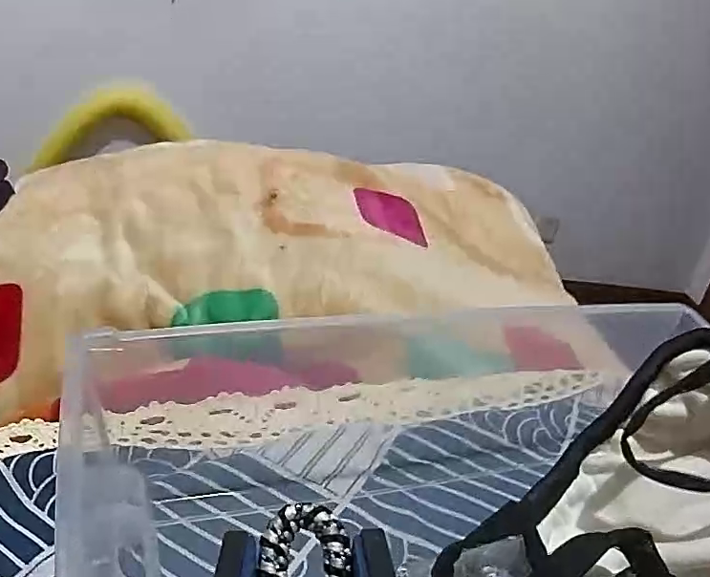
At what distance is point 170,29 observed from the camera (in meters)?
1.229

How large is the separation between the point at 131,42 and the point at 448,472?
1.302m

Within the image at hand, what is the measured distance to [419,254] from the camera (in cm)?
64.0

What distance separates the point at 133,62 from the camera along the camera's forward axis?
124.2cm

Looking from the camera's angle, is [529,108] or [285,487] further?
[529,108]

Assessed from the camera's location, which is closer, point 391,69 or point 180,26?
point 180,26

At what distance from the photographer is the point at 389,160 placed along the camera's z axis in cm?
157.6

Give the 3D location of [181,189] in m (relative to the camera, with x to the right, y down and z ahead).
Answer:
(-0.184, -0.111, 0.612)

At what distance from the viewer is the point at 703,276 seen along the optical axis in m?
2.153

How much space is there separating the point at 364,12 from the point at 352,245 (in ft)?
3.249

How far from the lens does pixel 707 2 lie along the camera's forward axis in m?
1.549

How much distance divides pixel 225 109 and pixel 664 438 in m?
1.360

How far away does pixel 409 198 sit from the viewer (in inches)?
29.66

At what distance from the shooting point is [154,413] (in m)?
0.181

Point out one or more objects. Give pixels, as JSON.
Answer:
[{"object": "clear plastic bin", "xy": [310, 344]}]

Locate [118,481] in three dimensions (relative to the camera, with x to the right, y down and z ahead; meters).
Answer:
(-0.078, 0.062, 0.175)

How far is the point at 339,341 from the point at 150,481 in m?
0.090

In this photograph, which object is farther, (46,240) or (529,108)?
(529,108)
